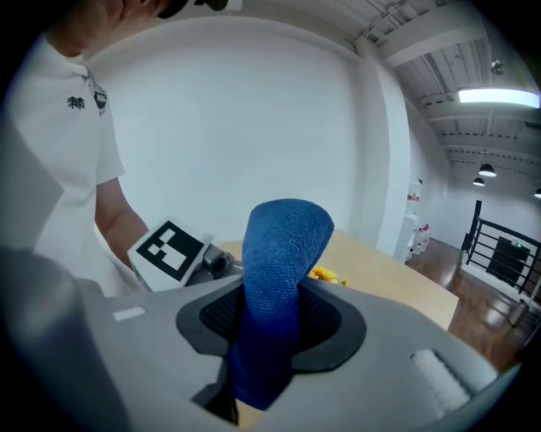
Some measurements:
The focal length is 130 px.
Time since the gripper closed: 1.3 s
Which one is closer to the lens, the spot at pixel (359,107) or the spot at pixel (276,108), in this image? The spot at pixel (276,108).
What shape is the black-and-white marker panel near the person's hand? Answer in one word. Square
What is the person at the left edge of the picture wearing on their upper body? A white short-sleeved shirt
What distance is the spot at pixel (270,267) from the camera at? 8cm.
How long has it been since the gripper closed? It has been 1.3 seconds since the gripper closed.
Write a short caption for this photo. Gripper holding up a blue towel indoors
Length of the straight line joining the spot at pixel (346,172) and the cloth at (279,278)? 121cm.
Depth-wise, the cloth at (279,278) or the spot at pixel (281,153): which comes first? The cloth at (279,278).
